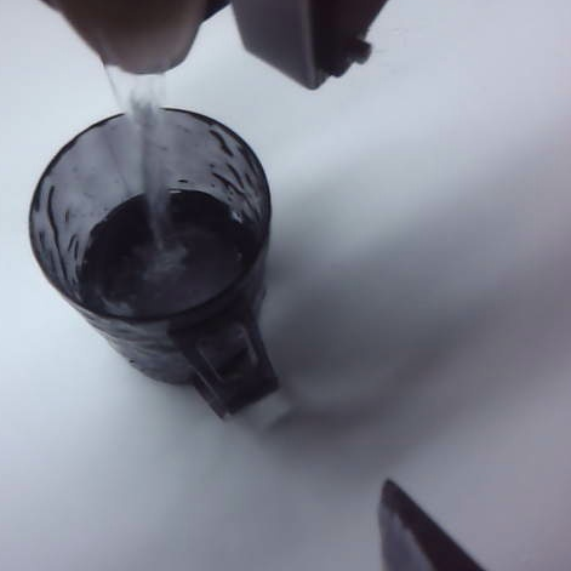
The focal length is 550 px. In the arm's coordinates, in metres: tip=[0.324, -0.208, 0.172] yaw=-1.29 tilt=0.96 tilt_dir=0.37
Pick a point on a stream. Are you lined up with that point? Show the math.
Stream: at (147, 148)
Where the gripper would land if lowered straight down: (229, 530)
Gap right in the image ≈ -0.024 m
Gap up in the image ≈ 0.122 m
Image right, in the arm's axes = (cos(yaw), sin(yaw)) = (cos(-1.29), sin(-1.29)) = (0.277, -0.961)
Image up, in the arm's axes = (-sin(yaw), cos(yaw)) = (0.961, 0.277)
Move = gap right * image right + gap up * image up = -0.024 * (0.277, -0.961) + 0.122 * (0.961, 0.277) = (0.111, 0.057) m
Goal = tip + move = (0.324, -0.208) + (0.111, 0.057) = (0.435, -0.151) m
Distance to move = sqrt(0.111^2 + 0.057^2) = 0.125 m
Lined up (within 0.02 m)? 0.125 >= 0.02, so no
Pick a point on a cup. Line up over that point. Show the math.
Cup: at (150, 238)
Where the gripper would land if lowered straight down: (229, 530)
Gap right in the image ≈ -0.033 m
Gap up in the image ≈ 0.116 m
Image right, in the arm's axes = (cos(yaw), sin(yaw)) = (cos(-1.29), sin(-1.29)) = (0.277, -0.961)
Image up, in the arm's axes = (-sin(yaw), cos(yaw)) = (0.961, 0.277)
Move = gap right * image right + gap up * image up = -0.033 * (0.277, -0.961) + 0.116 * (0.961, 0.277) = (0.102, 0.064) m
Goal = tip + move = (0.324, -0.208) + (0.102, 0.064) = (0.426, -0.144) m
Distance to move = sqrt(0.102^2 + 0.064^2) = 0.120 m
Lined up before the move (within 0.02 m)? 0.120 >= 0.02, so no
